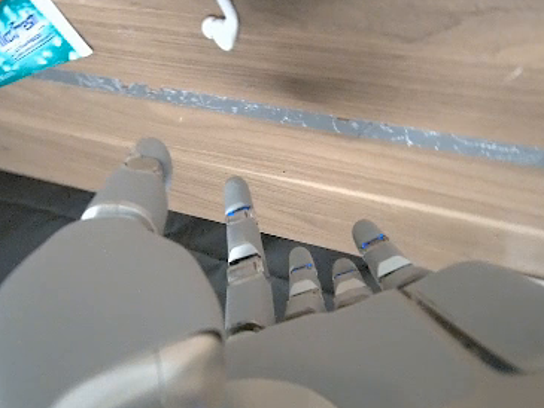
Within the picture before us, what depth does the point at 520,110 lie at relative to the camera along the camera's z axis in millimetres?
248

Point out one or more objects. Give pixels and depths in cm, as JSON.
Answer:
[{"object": "single white AirPod", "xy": [224, 20], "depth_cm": 22.3}]

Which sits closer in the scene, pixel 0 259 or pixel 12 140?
pixel 12 140

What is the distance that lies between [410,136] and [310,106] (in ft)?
0.269

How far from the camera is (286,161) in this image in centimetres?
35.2

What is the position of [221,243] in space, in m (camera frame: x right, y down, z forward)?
(-0.086, 0.061, 0.533)

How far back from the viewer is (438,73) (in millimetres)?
234

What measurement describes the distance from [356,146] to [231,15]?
5.85 inches

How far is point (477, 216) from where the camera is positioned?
365 millimetres

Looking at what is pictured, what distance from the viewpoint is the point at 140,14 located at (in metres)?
0.233

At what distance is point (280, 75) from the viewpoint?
257 millimetres

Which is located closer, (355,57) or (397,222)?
(355,57)

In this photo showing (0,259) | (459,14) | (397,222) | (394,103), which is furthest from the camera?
(0,259)

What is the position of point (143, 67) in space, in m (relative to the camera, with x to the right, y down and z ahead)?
(-0.109, -0.104, 0.276)

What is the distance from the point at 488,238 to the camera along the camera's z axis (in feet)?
1.311

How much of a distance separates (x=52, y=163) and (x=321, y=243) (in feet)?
1.423

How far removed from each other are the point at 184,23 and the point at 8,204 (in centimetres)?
52.5

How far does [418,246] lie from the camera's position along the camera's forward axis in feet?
1.495
